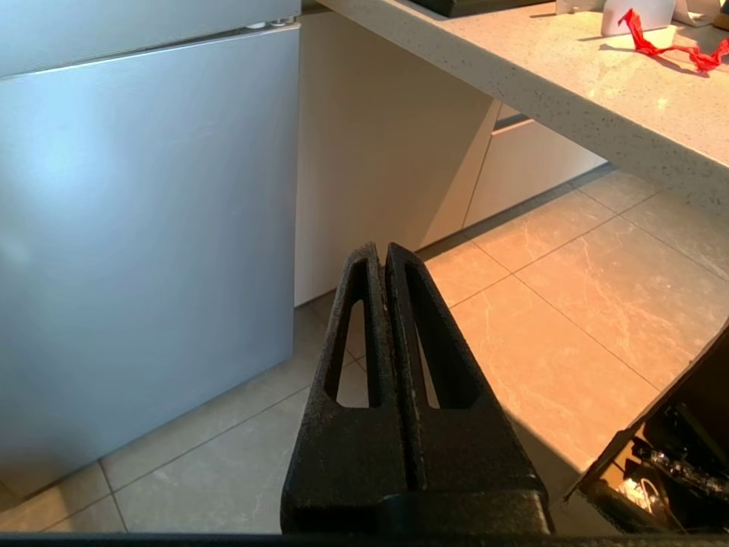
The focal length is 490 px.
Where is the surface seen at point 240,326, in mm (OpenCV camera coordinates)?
(-250, 105, 967)

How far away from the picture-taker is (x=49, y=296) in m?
0.664

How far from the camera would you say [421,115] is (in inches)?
40.73

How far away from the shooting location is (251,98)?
2.221ft

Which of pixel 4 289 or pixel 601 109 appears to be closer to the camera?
pixel 601 109

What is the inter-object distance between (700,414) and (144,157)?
4.014ft

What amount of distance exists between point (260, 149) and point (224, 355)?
46.1 centimetres

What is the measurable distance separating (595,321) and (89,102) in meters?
1.325

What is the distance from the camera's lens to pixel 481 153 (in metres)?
1.262

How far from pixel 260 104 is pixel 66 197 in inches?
11.31

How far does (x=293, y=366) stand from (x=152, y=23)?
827 mm

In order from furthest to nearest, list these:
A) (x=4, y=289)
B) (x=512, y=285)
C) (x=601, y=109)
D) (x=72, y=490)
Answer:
(x=512, y=285), (x=72, y=490), (x=4, y=289), (x=601, y=109)

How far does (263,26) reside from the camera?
2.074 feet

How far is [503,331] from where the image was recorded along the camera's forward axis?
4.388ft

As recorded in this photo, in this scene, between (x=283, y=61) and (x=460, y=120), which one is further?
(x=460, y=120)

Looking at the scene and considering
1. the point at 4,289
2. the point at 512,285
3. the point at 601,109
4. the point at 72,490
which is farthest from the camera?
the point at 512,285

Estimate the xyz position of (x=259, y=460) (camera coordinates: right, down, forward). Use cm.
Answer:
(-22.4, 39.5, 102.4)

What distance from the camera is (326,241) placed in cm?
110.2

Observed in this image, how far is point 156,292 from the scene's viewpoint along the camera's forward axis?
2.565ft

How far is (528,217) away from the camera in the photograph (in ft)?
5.480

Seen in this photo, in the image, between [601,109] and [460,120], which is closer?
[601,109]

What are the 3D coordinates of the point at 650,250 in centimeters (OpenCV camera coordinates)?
(92.2, -7.5, 161.5)

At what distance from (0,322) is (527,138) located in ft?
4.151
